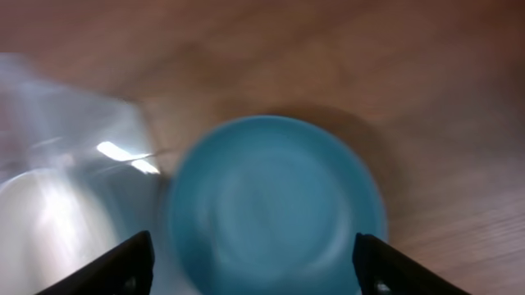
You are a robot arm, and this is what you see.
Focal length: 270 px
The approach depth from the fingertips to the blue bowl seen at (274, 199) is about 16.1cm.
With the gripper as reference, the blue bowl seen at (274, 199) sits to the right.
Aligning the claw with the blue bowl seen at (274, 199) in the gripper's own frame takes 1.4cm right and 9.6cm down.
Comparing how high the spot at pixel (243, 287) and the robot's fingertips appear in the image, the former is lower.
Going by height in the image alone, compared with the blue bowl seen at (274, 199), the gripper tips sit lower.
